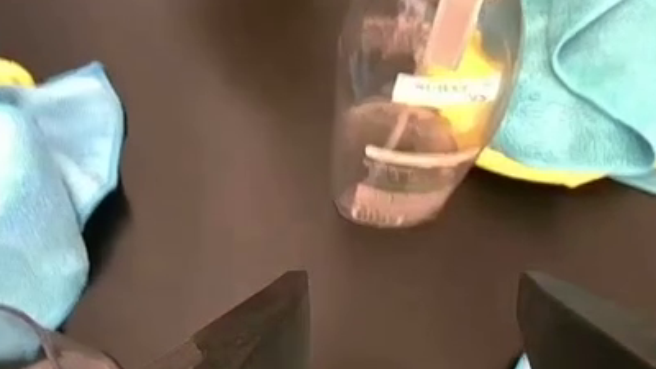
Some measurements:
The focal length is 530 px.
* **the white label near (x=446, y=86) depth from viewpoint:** 18.8 cm
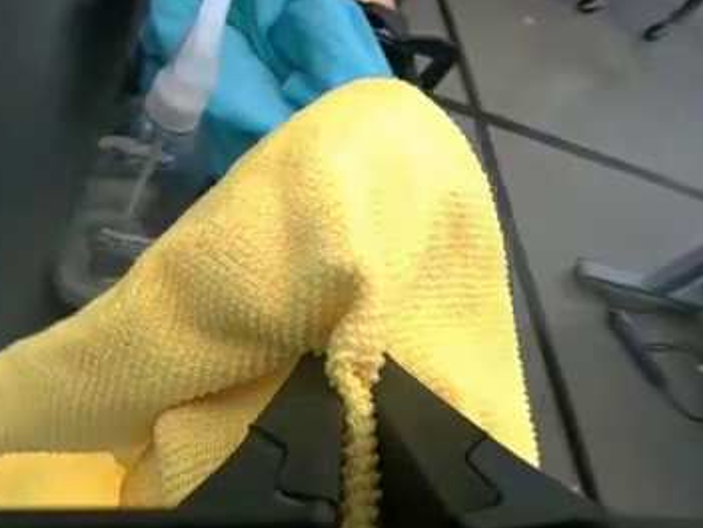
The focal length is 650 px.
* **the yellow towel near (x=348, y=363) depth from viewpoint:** 9.4 cm
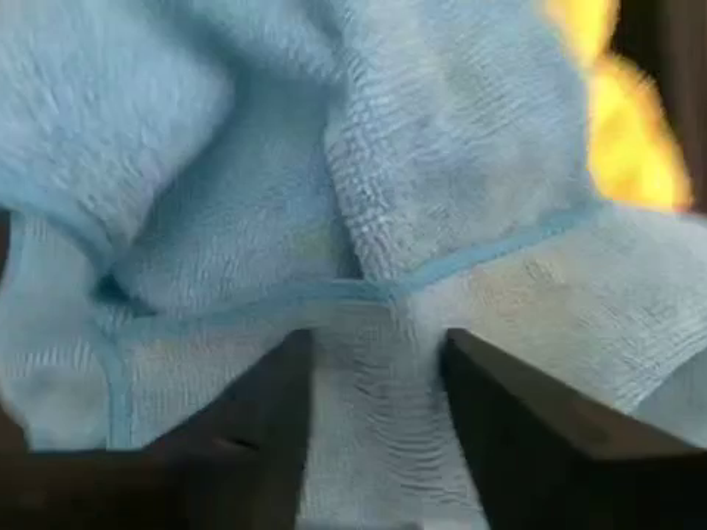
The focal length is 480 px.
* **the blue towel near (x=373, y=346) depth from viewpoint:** 10.4 cm
